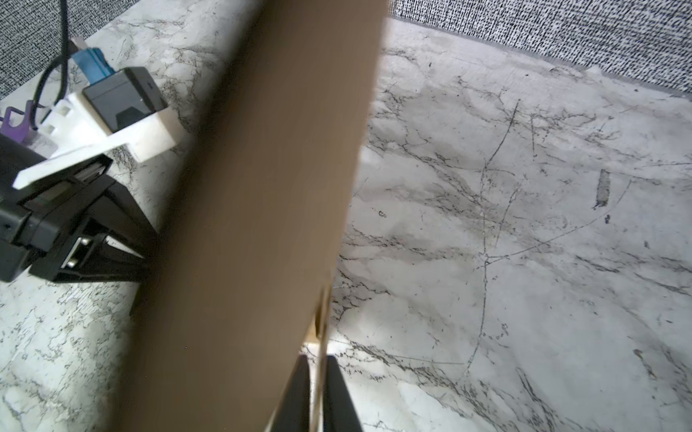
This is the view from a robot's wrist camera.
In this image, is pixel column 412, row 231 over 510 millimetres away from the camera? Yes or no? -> no
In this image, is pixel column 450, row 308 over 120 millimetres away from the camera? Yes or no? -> yes
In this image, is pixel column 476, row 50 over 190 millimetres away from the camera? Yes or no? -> yes
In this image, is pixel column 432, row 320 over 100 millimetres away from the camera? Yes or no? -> yes
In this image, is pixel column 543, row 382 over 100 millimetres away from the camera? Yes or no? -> yes
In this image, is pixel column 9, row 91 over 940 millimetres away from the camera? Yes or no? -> no
